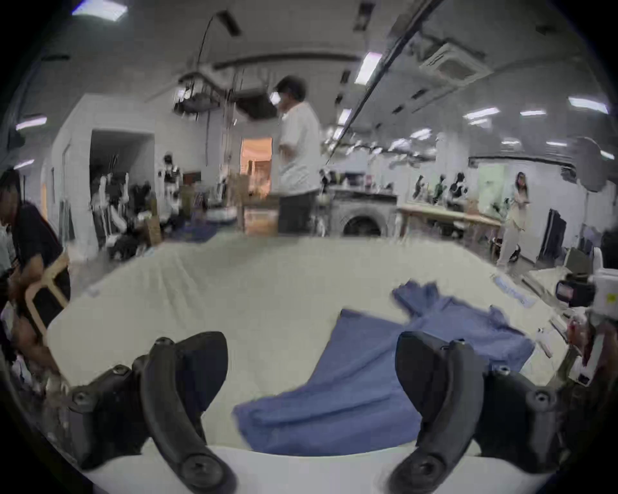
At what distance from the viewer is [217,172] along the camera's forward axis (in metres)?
5.208

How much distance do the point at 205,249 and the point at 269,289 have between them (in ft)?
1.563

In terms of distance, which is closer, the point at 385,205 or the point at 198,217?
the point at 385,205

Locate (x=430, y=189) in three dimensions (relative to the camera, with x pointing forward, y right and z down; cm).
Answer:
(565.3, 452.1, -216.7)

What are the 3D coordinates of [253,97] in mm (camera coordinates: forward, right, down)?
(3766, -1543, -4132)

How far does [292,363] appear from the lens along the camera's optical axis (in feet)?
1.006

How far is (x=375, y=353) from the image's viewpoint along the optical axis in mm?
313

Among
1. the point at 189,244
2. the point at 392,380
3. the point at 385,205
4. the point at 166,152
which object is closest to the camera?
the point at 392,380

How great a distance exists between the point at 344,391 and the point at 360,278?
0.434 m

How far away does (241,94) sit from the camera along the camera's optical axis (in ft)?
12.097

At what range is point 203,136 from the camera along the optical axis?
4.686 m

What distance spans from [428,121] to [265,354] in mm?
8499

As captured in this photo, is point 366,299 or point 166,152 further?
point 166,152

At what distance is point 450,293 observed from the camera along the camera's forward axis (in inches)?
20.74

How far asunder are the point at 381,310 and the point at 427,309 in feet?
0.470

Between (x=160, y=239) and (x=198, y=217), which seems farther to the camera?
(x=198, y=217)

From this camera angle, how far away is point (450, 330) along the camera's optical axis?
1.141 ft

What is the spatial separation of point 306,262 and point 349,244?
1.157ft

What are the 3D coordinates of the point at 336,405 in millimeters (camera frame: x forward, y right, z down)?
(218, 43, 250)

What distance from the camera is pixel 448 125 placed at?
421.2cm

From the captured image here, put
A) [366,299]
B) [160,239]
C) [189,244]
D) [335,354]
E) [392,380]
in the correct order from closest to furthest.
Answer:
[392,380]
[335,354]
[366,299]
[189,244]
[160,239]

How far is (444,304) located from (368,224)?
3.843ft

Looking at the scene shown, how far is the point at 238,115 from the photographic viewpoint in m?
5.061
